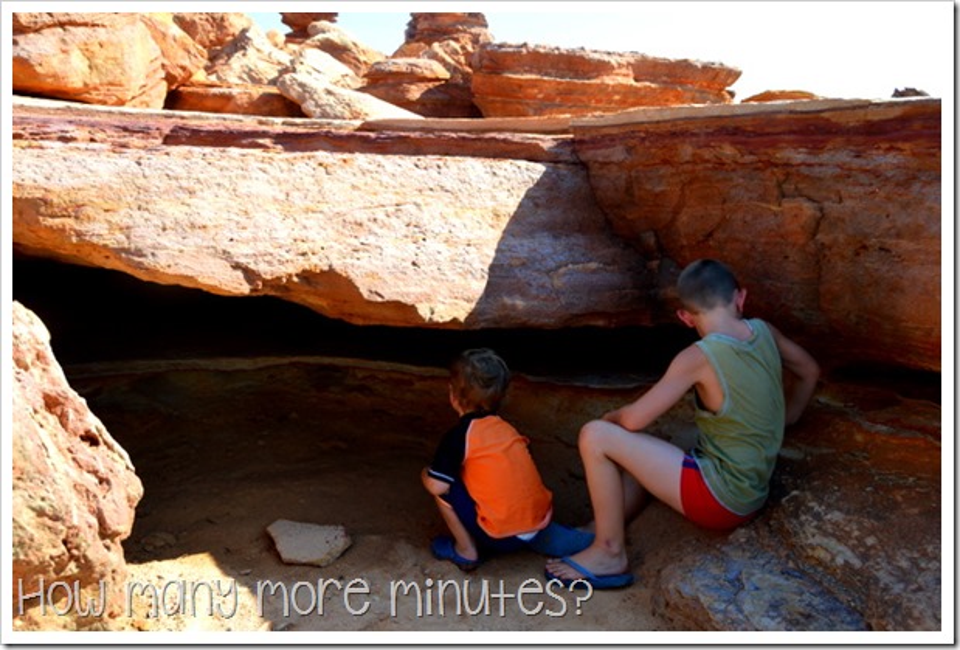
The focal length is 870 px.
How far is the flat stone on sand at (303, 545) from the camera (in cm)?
317.8
